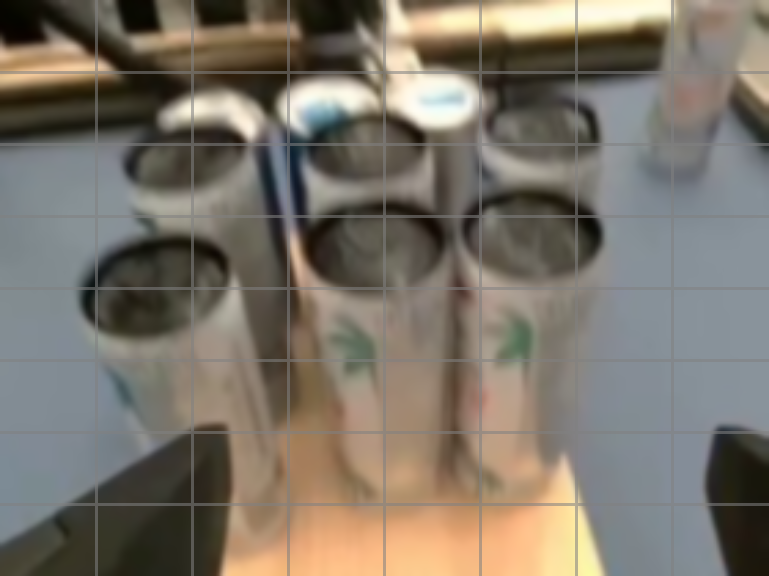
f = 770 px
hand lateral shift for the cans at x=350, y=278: 3.3cm to the left
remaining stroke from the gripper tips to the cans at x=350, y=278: 17.4cm
